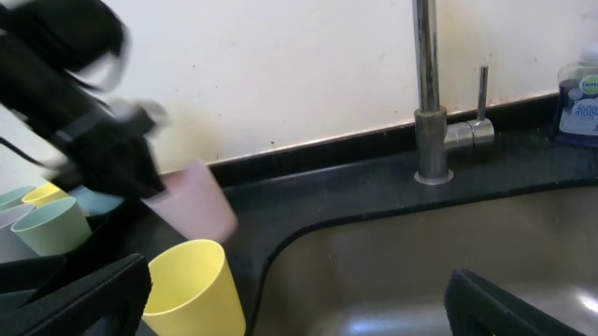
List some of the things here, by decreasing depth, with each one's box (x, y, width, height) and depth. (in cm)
- stainless steel sink: [254, 188, 344, 148]; 40.1 cm
- light green cup: [11, 197, 81, 60]; 38.8 cm
- soap bottle: [553, 43, 45, 104]; 38.6 cm
- metal faucet: [413, 0, 81, 185]; 36.5 cm
- yellow cup: [142, 240, 104, 96]; 27.0 cm

